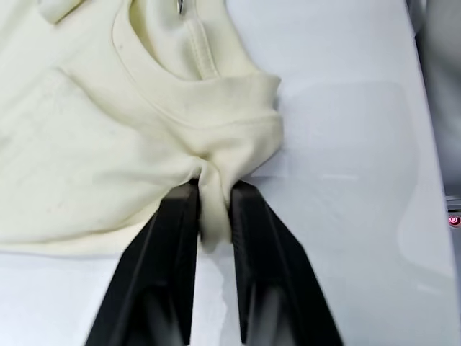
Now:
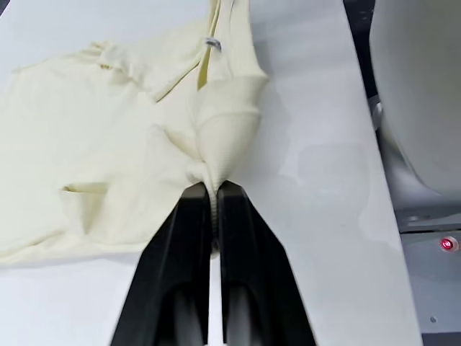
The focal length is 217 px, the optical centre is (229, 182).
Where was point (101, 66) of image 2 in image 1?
out of view
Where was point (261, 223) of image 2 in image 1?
on the gripper
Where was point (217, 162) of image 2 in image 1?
moved
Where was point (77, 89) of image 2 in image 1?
out of view
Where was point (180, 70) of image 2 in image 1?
out of view
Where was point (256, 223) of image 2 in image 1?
on the gripper
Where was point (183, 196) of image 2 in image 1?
on the gripper
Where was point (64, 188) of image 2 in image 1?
out of view
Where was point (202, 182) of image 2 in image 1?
on the gripper
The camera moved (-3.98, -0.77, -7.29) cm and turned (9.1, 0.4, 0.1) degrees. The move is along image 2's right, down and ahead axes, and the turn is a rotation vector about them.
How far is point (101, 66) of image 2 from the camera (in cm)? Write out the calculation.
Same point in image 1: out of view, so can't triangulate
Depth by eye ≈ 26.8 cm
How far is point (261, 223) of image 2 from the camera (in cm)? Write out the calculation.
Same point in image 1: it moves with the camera, so can't triangulate
Depth by eye ≈ 6.6 cm
